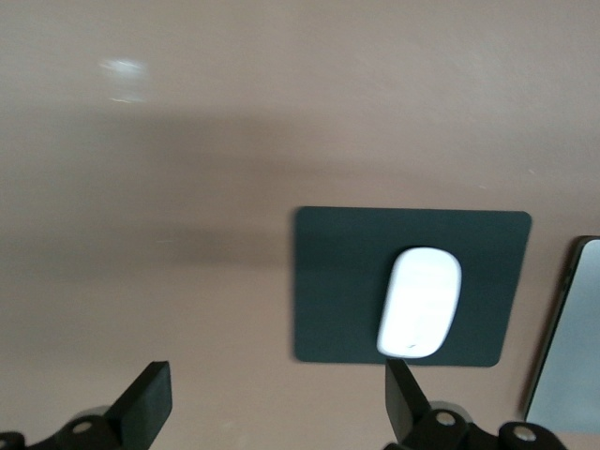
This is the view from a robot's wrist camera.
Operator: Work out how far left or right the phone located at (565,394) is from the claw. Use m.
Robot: right by 0.275 m
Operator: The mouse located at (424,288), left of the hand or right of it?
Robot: right
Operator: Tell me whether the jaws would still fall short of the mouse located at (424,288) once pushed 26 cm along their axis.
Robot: nope
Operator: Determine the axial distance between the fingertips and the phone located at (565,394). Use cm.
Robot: 18.9 cm
